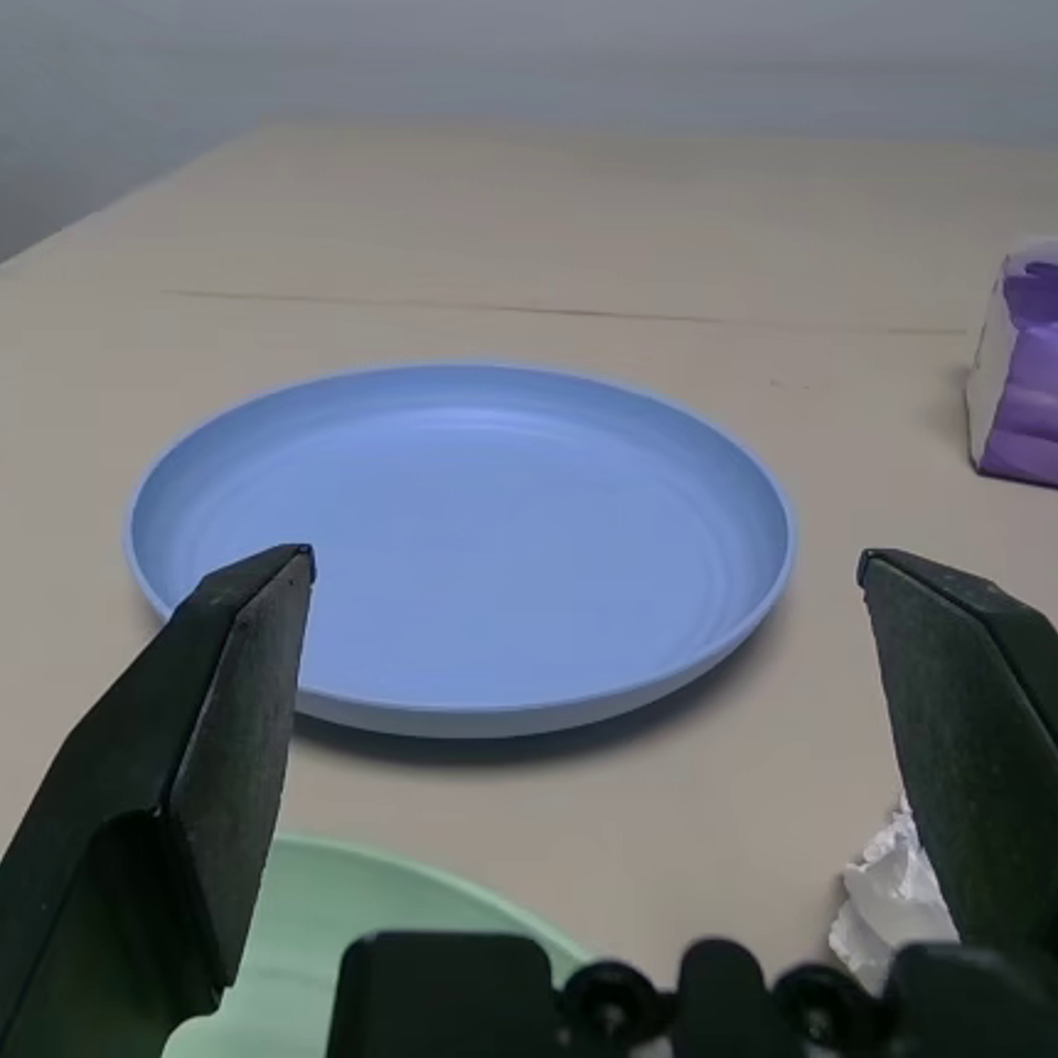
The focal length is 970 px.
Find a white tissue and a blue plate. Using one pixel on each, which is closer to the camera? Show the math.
White tissue: pixel (896, 909), depth ≈ 17.3 cm
Blue plate: pixel (547, 547), depth ≈ 29.0 cm
Depths: 17.3 < 29.0
Closer: white tissue
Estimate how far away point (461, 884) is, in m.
0.171
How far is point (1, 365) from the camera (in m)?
0.424
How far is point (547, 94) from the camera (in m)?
1.287
